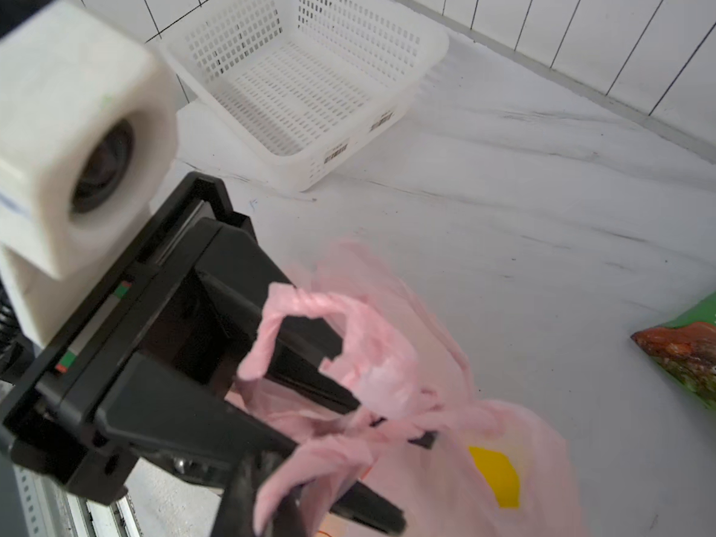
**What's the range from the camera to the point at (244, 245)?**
12.4 cm

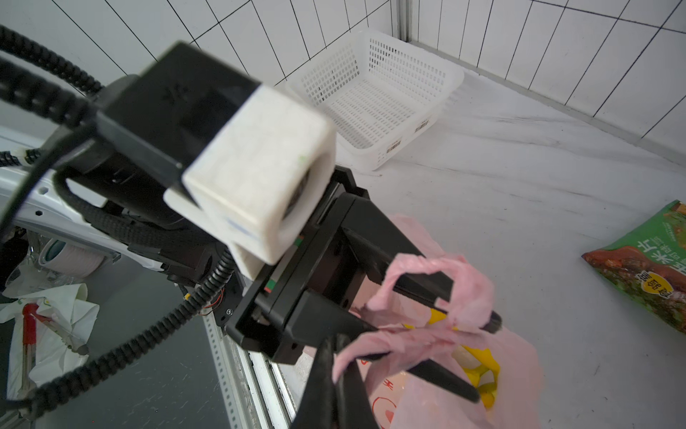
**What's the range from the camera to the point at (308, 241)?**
11.7 cm

